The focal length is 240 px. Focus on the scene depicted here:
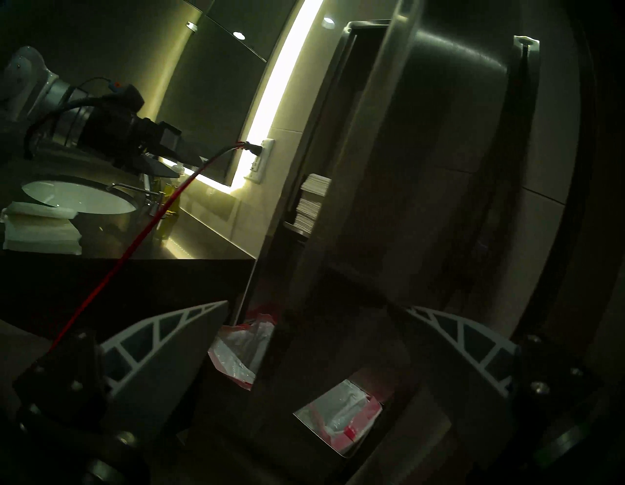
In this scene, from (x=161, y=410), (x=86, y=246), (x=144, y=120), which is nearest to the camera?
(x=161, y=410)

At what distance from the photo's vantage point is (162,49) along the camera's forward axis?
36.18 inches

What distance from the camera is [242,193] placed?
64.8cm

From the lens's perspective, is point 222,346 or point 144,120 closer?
point 144,120

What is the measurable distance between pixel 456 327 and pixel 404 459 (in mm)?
503

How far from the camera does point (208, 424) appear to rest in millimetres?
519

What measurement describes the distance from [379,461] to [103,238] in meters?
0.676

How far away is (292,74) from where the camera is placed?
23.01 inches

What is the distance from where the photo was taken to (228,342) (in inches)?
20.87

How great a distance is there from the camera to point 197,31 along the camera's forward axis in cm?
87.4

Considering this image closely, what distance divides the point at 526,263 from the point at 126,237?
698 millimetres

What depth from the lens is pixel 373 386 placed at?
0.490 meters

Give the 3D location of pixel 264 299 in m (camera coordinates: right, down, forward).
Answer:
(-0.121, 0.162, 0.634)

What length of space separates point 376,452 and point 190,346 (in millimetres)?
527

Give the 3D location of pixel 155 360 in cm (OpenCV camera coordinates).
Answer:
(-4.5, 3.5, 6.2)

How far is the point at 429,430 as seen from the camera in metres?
0.356

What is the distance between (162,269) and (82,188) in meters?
0.560

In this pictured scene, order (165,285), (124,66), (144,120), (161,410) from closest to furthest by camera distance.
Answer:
1. (161,410)
2. (144,120)
3. (165,285)
4. (124,66)

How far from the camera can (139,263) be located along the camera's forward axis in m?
0.371

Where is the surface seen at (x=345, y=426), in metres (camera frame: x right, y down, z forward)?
(0.072, 0.365, 0.421)

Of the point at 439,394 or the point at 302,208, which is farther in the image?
the point at 302,208

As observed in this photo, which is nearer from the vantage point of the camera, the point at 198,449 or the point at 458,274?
the point at 458,274

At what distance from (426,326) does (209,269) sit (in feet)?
1.607
